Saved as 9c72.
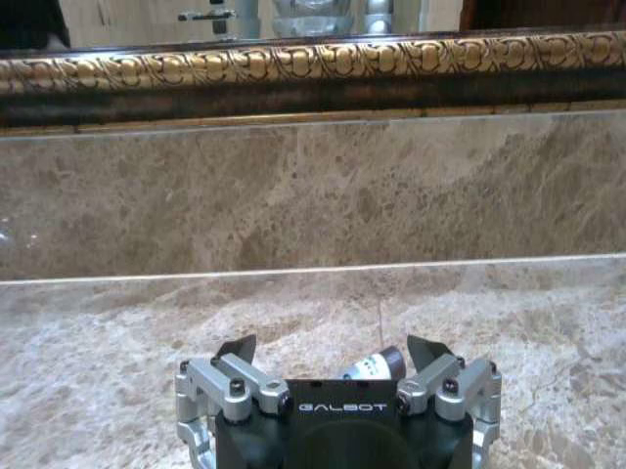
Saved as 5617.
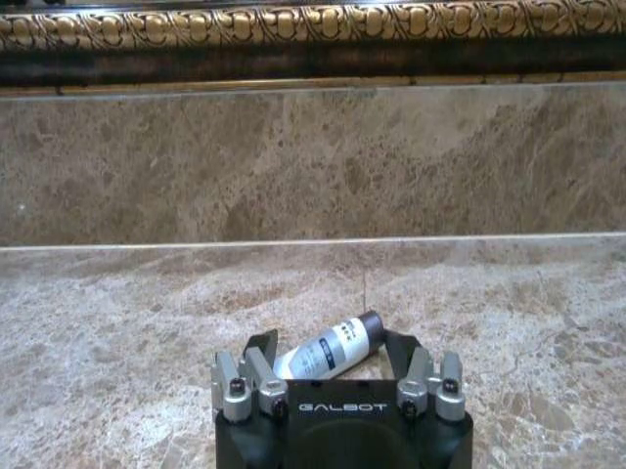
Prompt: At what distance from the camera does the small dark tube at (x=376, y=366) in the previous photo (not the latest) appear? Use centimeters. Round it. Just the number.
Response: 22

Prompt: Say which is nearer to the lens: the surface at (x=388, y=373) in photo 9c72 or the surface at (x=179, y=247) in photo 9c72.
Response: surface at (x=388, y=373) in photo 9c72

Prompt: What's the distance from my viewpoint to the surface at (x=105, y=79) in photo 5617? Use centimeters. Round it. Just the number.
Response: 31

